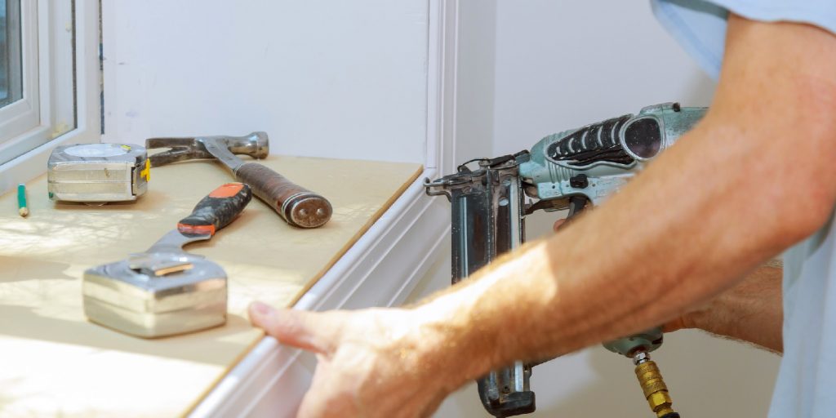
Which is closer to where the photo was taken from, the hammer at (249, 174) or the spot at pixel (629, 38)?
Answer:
the hammer at (249, 174)
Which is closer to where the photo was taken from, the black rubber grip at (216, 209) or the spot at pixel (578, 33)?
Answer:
the black rubber grip at (216, 209)
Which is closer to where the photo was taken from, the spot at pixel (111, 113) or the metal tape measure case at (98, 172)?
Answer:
the metal tape measure case at (98, 172)
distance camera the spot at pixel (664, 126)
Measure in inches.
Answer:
about 45.0 inches
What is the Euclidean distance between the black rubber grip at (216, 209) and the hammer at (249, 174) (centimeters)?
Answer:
about 12.1 centimeters
